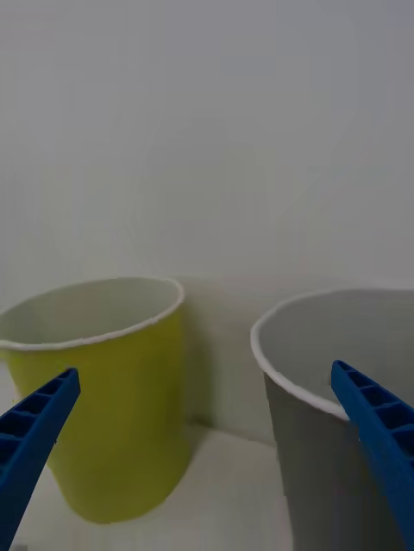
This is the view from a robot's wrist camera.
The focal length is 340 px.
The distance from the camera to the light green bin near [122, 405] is 12.5 inches.
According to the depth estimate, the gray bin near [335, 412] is 6.6 inches from the camera.
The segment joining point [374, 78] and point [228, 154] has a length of 5.7 inches.
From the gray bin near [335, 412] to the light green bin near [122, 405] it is 8.4 inches.
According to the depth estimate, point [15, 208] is 22.3 inches from the camera.
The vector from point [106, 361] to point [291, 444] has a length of 6.4 inches.
